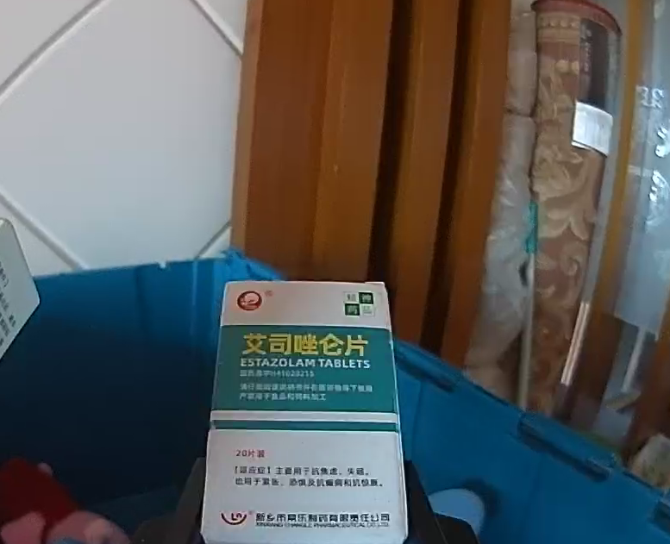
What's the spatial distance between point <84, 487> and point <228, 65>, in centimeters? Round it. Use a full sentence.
From point <84, 487> to point <228, 65> it is 64 cm.
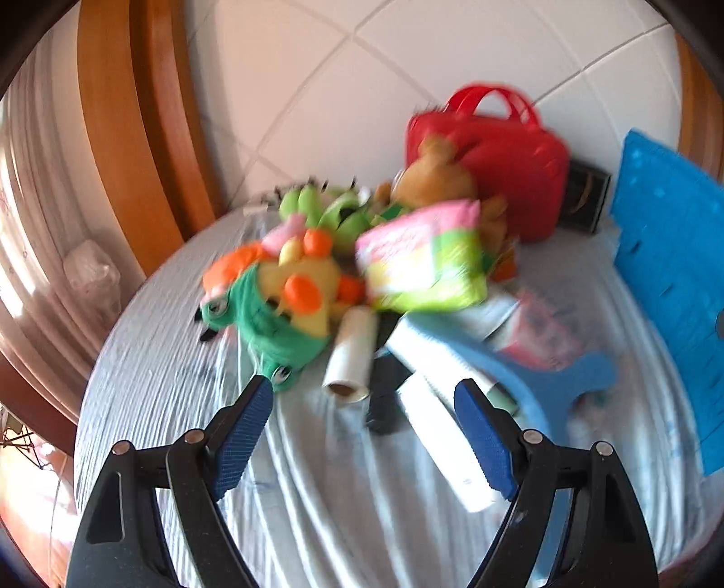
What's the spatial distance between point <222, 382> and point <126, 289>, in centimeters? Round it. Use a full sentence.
From point <222, 382> to point <126, 289> it is 92 cm.
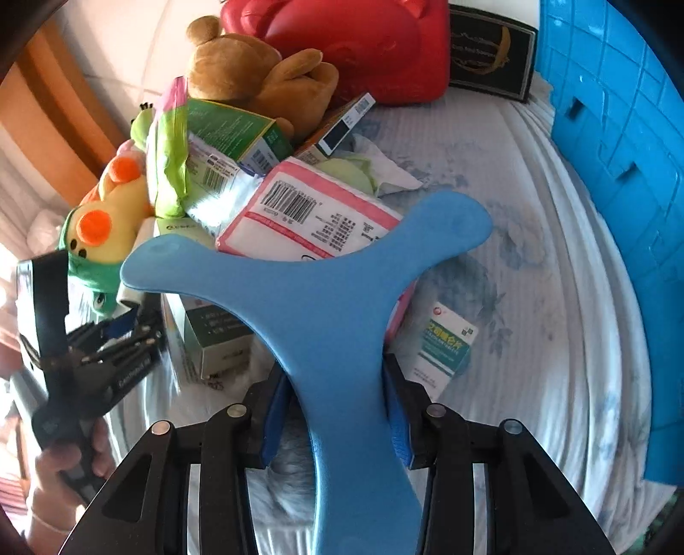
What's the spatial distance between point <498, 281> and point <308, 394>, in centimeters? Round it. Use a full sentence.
From point <498, 281> to point <308, 394> it is 17 cm.
